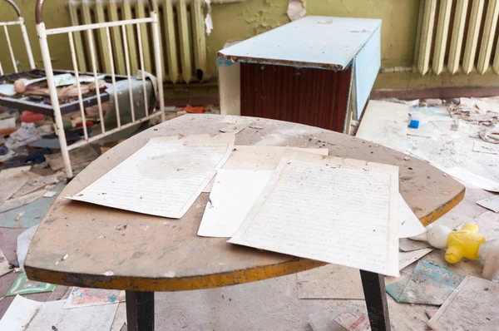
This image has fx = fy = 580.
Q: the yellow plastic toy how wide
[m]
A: 0.09m
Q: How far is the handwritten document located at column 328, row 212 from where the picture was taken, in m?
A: 0.76m
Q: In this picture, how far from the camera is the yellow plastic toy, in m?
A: 1.30m
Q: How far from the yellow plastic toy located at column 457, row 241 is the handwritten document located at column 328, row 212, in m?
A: 0.66m
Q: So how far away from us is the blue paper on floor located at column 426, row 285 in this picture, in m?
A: 1.23m
